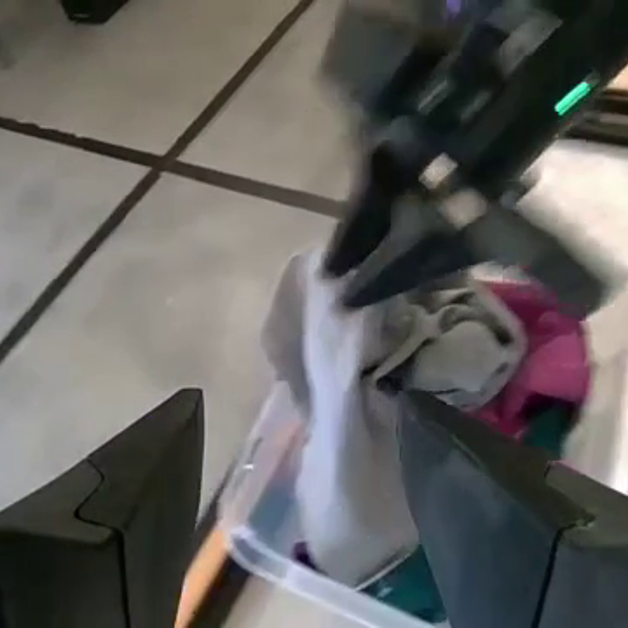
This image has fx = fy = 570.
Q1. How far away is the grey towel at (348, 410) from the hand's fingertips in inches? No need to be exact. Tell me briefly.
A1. Estimated at 8 inches.

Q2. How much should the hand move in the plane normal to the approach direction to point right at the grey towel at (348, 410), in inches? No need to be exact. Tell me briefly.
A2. The gripper should go 2 inches right and 4 inches down.

